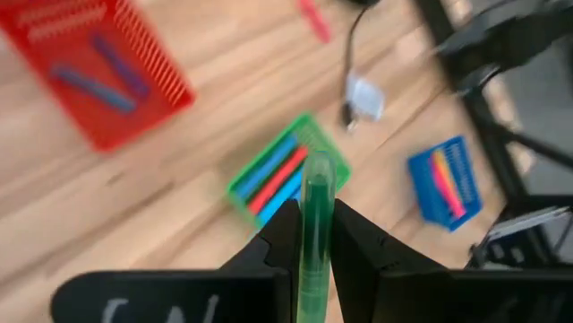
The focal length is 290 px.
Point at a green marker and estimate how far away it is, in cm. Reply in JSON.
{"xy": [319, 173], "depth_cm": 9.3}
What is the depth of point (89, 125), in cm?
31.1
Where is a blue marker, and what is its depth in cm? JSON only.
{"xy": [261, 173], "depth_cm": 39.5}
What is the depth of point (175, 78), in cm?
32.0
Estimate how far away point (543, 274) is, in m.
0.036
